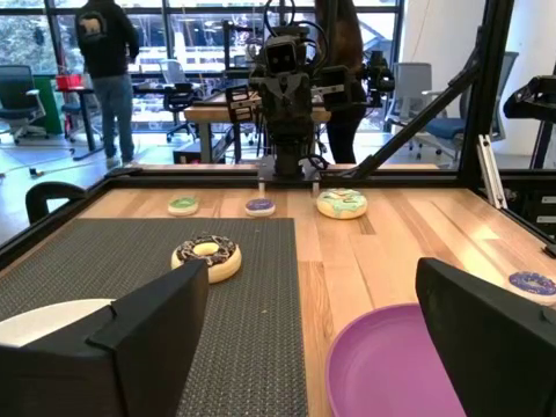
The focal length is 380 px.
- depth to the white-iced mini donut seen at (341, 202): 0.612 meters.
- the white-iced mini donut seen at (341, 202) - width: 0.080 meters.
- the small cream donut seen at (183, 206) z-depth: 0.646 meters.
